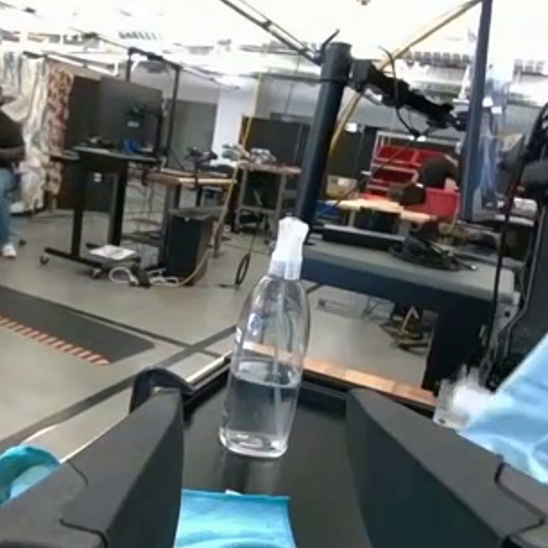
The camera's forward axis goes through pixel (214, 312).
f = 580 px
Give me the signed offset of the spray bottle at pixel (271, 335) from the camera along each of the axes x right, y down, z forward, in centimeters.
[5.8, 2.4, 59.5]
